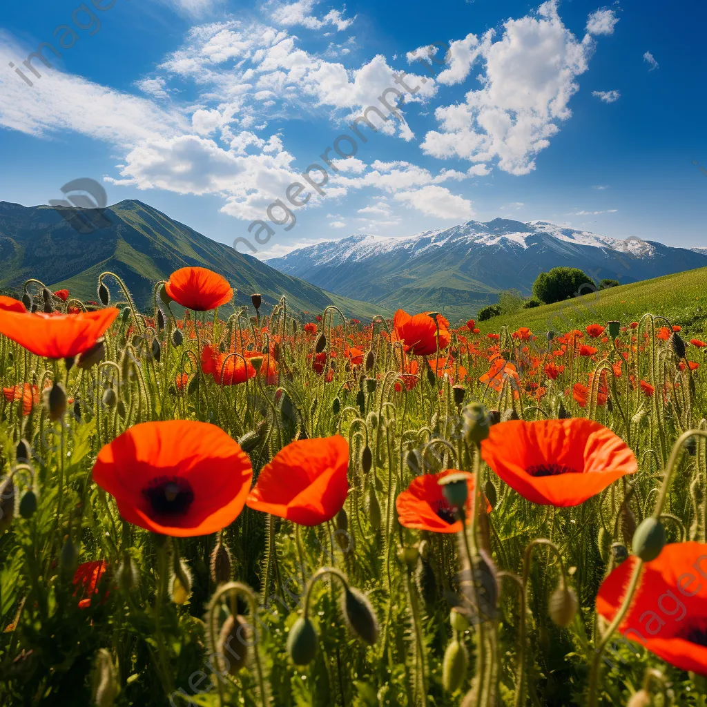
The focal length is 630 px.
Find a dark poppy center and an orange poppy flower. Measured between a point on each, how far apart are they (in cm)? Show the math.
Dark poppy center: at (169, 496), depth ≈ 31.2 cm
Orange poppy flower: at (175, 476), depth ≈ 32.0 cm
Difference across the image ≈ 0.8 cm
Depth difference = 32.0 − 31.2 = 0.8 cm
Distance = √(difference across the image² + depth difference²) = √(0.8² + 0.8²) = 1.1 cm
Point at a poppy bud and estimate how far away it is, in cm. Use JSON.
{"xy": [360, 615], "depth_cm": 24.5}
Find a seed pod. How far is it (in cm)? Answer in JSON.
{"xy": [234, 644], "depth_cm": 26.0}
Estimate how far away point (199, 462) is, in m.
0.317
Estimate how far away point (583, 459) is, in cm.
31.8
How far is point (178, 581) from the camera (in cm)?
30.7
